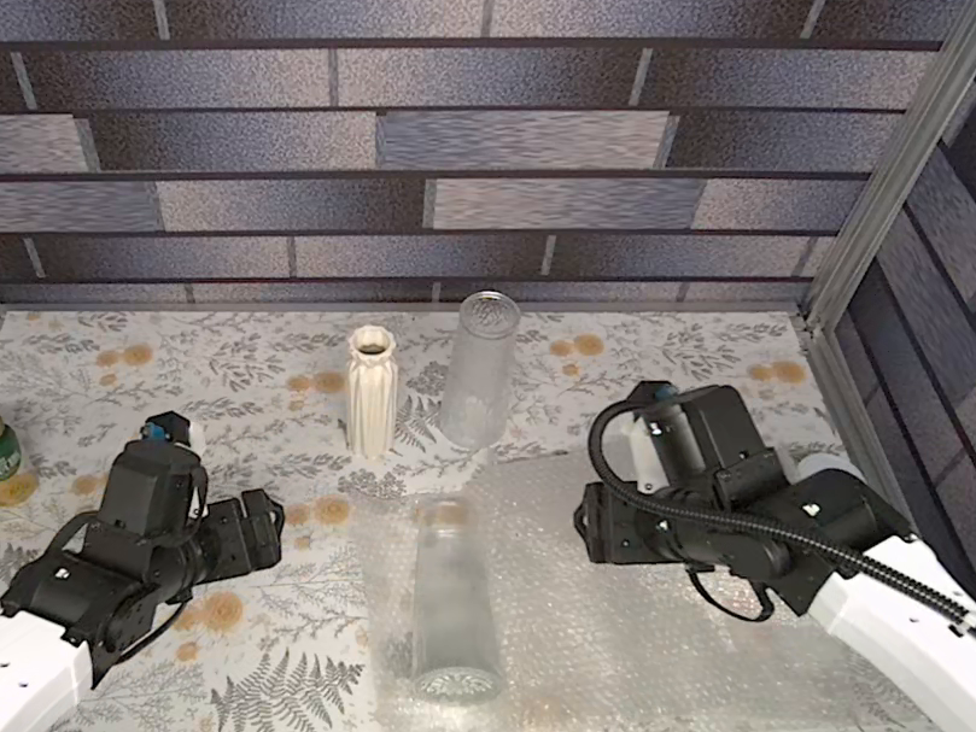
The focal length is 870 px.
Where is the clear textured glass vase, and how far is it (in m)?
(478, 400), 1.007 m
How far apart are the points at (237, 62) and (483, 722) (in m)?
0.757
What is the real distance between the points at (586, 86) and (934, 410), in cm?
55.9
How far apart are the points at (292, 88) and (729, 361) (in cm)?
67.8
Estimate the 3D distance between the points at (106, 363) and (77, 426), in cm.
10.1
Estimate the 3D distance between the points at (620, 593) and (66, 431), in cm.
69.7
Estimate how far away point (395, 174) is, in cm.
111.0
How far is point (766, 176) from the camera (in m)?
1.125
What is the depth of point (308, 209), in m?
1.158
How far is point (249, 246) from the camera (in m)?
1.200
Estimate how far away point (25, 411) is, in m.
1.124
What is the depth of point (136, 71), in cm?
100.2
